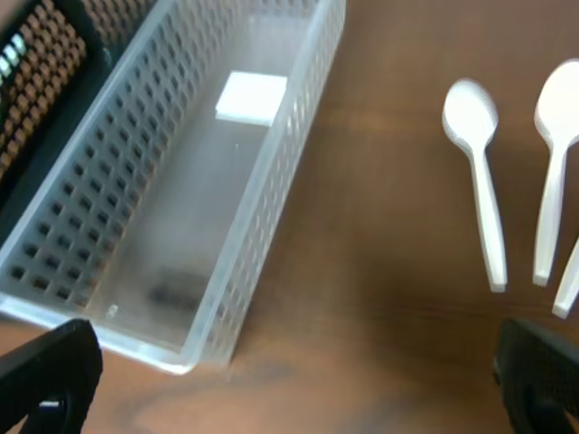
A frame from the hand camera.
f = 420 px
* **required lateral move for the white plastic spoon at (567, 102):** right
* **the white plastic spoon at (567, 102) distance along gripper axis (cm):** 24.2
* **wrist image vertical delta from the tool axis to the white plastic spoon at (567, 102) (cm; positive means up):** 0.8
